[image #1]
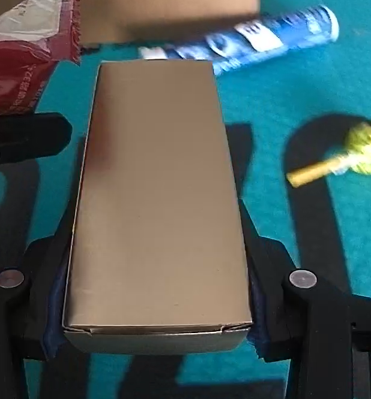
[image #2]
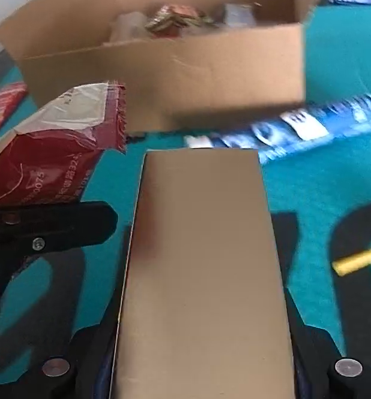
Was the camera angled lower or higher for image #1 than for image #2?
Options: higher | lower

lower

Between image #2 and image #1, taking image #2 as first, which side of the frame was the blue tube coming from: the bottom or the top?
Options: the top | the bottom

the bottom

